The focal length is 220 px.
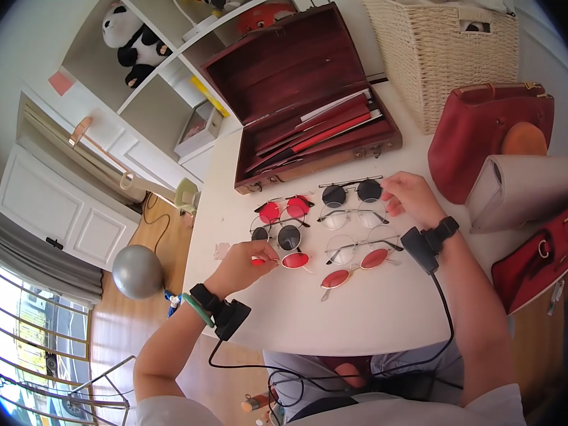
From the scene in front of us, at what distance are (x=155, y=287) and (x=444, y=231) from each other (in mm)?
1758

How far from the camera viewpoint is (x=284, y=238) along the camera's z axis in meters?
0.430

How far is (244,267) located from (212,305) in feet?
0.250

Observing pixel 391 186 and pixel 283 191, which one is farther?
pixel 283 191

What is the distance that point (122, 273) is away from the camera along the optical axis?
1234mm

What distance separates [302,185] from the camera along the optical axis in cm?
46.2

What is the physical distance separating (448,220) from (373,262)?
5.34 inches

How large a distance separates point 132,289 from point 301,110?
158.8 cm

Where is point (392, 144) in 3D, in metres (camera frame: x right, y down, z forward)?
(0.207, -0.128, 0.364)

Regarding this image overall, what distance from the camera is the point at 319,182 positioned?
441 millimetres

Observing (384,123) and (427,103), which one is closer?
(427,103)

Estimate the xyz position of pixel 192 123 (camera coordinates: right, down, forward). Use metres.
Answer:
(-0.390, -0.387, 0.830)

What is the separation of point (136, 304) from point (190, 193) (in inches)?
53.16

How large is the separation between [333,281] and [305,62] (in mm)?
546

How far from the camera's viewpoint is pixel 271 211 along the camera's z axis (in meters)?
0.463

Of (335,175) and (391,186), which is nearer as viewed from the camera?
(391,186)

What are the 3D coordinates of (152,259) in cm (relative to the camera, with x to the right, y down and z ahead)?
(-98.0, 35.0, 140.6)

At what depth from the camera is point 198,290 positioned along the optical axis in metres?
0.299

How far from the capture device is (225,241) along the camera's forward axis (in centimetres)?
50.3

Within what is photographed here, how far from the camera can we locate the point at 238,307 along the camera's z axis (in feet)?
0.988

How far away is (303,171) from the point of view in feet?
1.411
